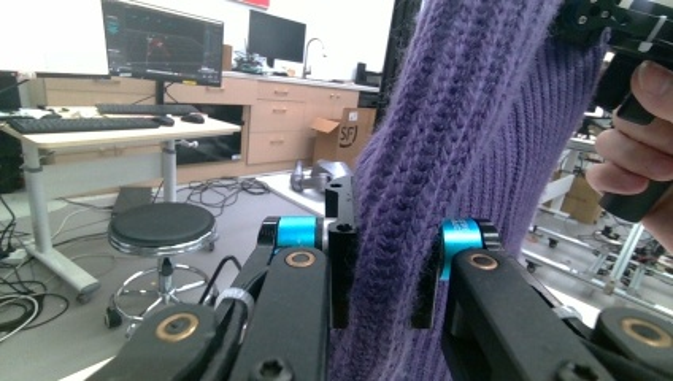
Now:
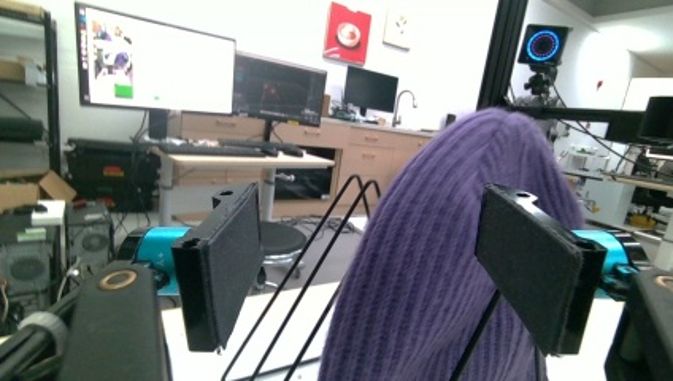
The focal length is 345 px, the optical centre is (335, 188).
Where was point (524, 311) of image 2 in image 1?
on the gripper
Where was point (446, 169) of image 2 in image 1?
moved
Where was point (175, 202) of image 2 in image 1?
[50, 184]
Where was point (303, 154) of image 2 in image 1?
[205, 119]
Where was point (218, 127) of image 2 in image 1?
[96, 86]
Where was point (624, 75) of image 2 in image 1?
hidden
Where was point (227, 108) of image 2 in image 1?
[103, 69]
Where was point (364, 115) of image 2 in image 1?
[272, 66]
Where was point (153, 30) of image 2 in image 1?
out of view
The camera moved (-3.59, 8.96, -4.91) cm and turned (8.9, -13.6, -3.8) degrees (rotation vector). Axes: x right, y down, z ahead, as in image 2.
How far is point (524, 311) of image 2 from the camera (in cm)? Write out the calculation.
Same point in image 1: it moves with the camera, so can't triangulate
Depth by eye ≈ 7.9 cm
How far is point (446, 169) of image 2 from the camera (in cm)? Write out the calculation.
Same point in image 1: it moved, so can't triangulate
Depth by eye ≈ 14.2 cm
